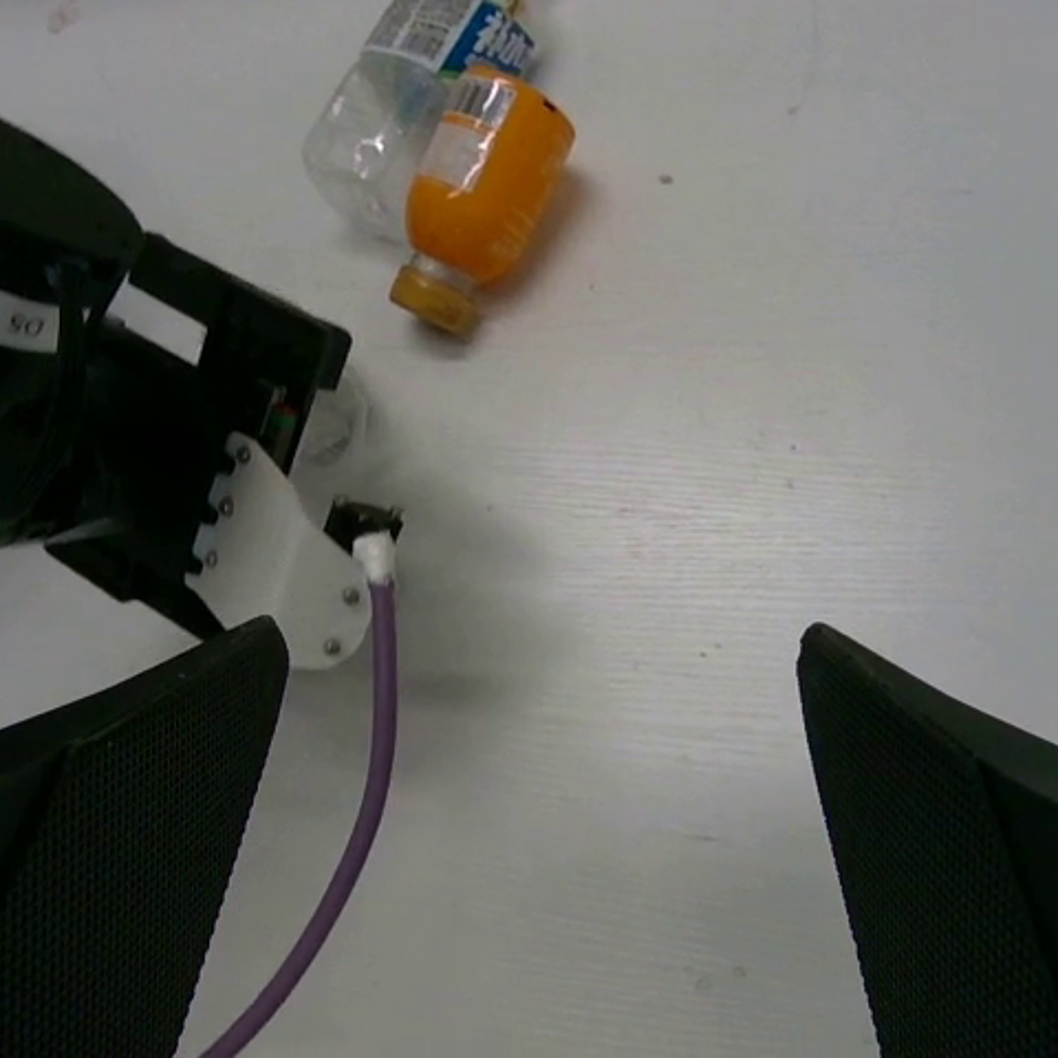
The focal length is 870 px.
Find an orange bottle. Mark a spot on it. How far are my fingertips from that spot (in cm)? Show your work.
Where the fingertips would meet: pixel (539, 638), depth ≈ 14.9 cm
Orange bottle: pixel (490, 175), depth ≈ 40.2 cm
Ahead = object depth − fingertip depth = 40.2 − 14.9 = 25.3 cm
Right of the fingertips ≈ -3.4 cm
Down from the fingertips ≈ -18.8 cm
Straight-line distance = √(ahead² + right² + down²) = √(25.3² + (-3.4)² + (-18.8)²) = 31.7 cm
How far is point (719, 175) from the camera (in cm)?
44.3
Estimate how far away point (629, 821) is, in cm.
37.0
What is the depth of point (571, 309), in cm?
44.2
